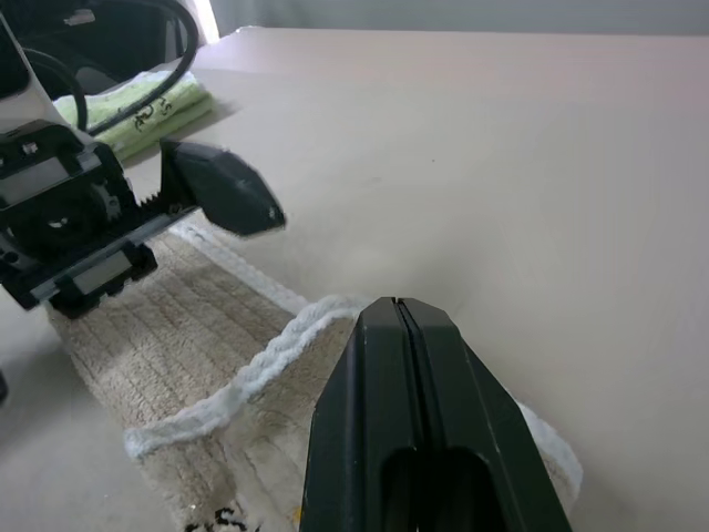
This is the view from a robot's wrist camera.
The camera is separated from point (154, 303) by 281 millimetres.
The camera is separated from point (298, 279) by 276 millimetres.
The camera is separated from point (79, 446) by 220 millimetres.
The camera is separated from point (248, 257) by 301 millimetres.
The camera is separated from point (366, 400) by 62 millimetres.
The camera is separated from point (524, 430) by 61 millimetres.
